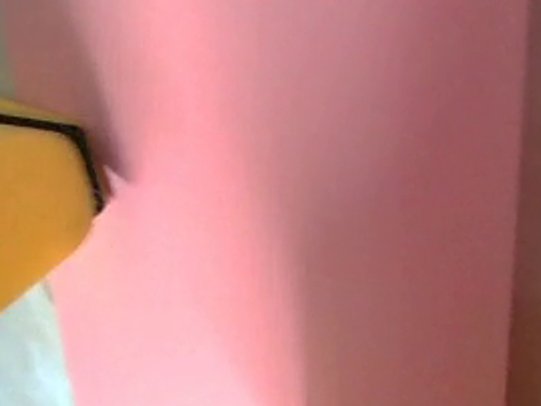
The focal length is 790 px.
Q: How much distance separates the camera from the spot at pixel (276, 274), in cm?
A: 9.9 centimetres.
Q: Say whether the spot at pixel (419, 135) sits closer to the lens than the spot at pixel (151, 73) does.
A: Yes.
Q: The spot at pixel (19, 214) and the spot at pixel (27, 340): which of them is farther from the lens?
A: The spot at pixel (27, 340).
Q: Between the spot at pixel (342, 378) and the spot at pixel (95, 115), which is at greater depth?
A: The spot at pixel (95, 115).
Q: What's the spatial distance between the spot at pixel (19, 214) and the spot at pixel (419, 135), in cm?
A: 5.4 centimetres.
